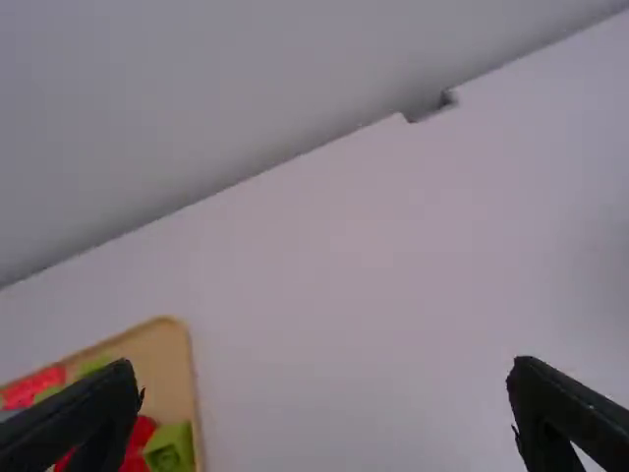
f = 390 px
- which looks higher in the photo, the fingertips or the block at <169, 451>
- the fingertips
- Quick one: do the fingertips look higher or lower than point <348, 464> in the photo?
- higher
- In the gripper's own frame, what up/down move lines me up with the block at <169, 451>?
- 22.9 centimeters down
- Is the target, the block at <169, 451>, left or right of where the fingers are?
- left
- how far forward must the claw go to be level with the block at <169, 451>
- 13.9 centimeters
